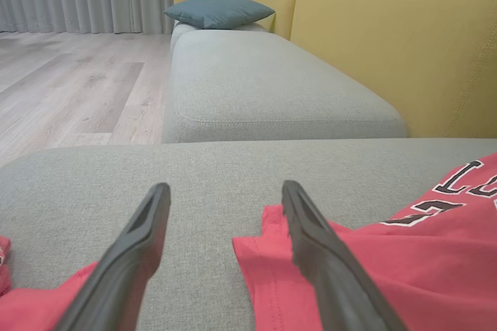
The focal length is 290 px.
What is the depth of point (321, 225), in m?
0.083
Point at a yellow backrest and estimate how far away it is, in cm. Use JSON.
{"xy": [437, 41], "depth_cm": 62.6}
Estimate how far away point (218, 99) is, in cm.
64.5
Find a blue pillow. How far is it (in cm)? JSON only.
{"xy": [218, 10], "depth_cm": 155.0}
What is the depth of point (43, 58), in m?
2.278
